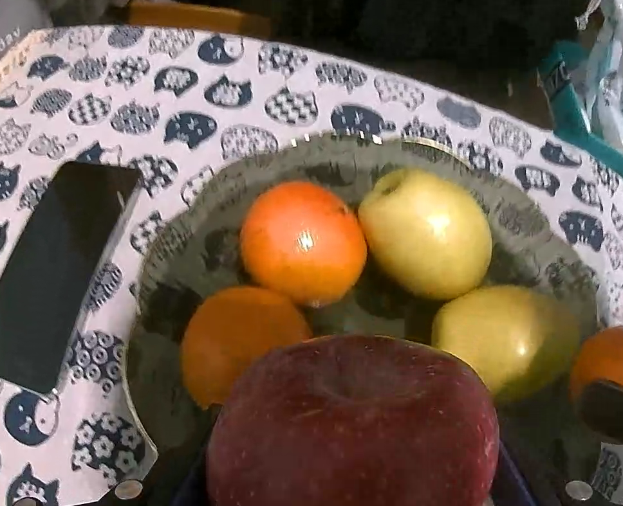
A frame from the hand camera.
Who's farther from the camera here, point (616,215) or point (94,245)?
point (616,215)
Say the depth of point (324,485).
about 59 mm
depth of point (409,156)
about 247 mm
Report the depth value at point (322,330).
about 218 mm
